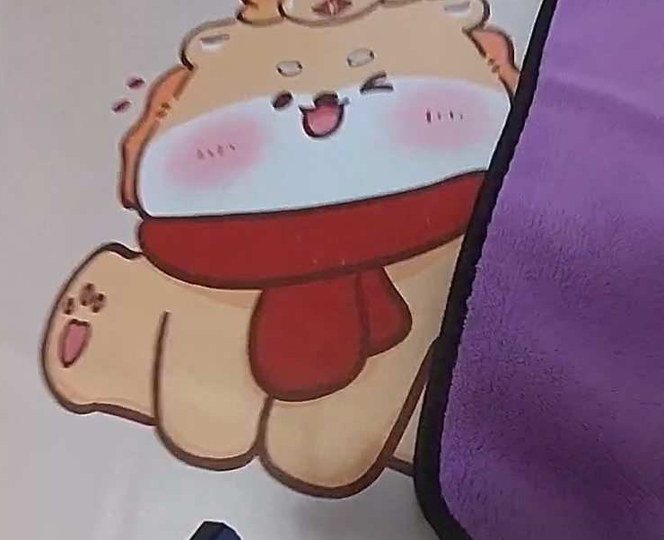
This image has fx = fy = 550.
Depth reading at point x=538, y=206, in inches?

7.9

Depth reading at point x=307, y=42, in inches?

9.9

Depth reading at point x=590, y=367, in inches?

6.9

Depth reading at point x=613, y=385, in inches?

6.7

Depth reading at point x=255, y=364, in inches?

7.7

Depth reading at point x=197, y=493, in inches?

7.1

